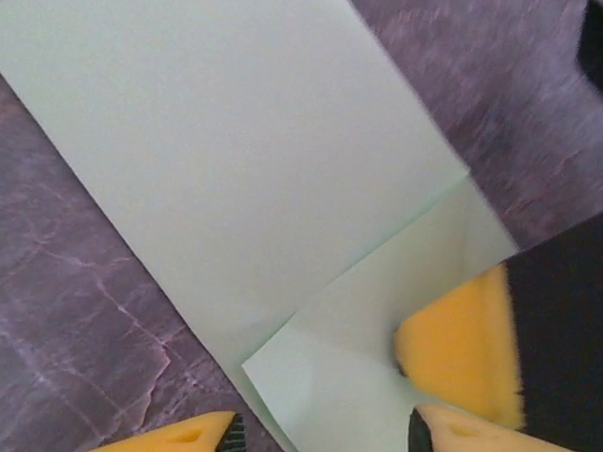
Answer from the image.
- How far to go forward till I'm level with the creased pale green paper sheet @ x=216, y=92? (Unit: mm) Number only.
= 65
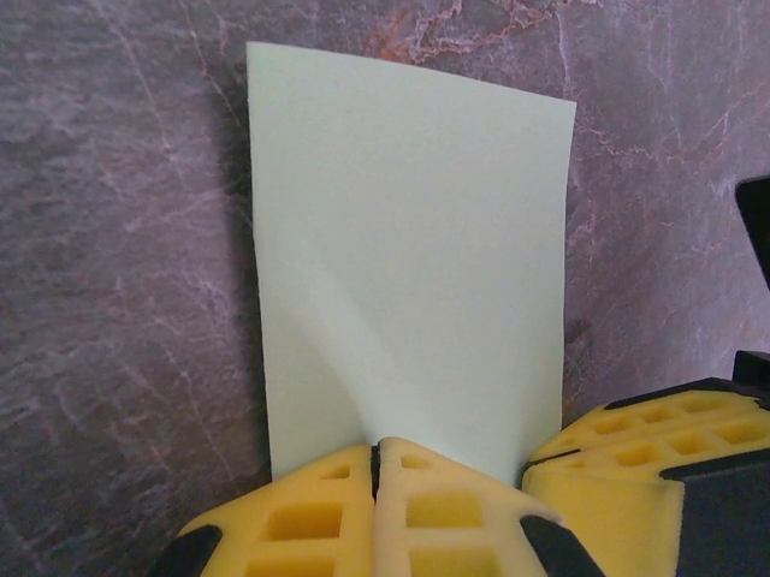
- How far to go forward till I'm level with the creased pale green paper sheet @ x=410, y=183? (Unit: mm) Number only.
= 23
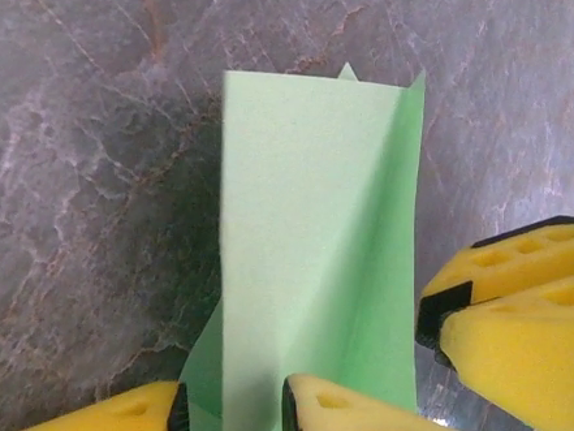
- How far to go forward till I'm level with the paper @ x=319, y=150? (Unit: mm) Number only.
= 47
